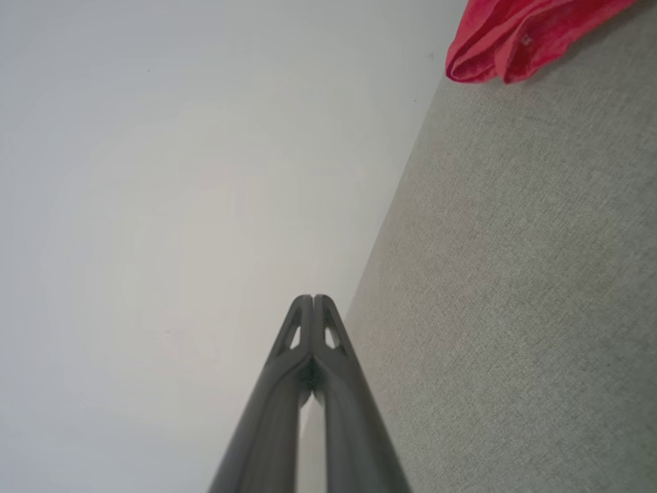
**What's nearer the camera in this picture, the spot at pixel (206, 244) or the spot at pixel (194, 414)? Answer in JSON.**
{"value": "spot at pixel (206, 244)"}

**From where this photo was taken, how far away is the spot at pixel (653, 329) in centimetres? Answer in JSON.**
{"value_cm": 12.2}

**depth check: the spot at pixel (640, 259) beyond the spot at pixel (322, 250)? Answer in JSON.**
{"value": false}

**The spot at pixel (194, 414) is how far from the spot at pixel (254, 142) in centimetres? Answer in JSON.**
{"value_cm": 75.9}

